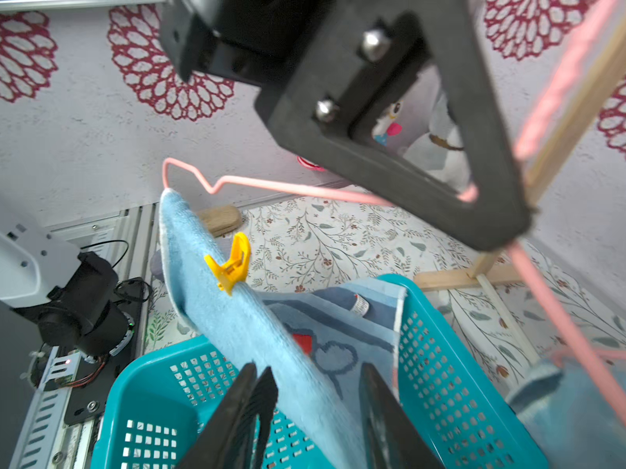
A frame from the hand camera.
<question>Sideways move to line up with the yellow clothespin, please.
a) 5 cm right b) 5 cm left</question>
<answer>b) 5 cm left</answer>
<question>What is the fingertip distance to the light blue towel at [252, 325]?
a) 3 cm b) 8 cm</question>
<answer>b) 8 cm</answer>
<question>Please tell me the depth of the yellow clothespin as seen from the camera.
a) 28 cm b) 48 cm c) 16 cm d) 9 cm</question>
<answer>c) 16 cm</answer>
